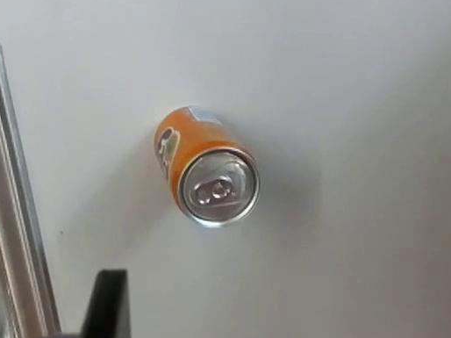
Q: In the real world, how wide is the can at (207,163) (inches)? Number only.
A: 2.1
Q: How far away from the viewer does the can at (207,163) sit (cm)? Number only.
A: 39.5
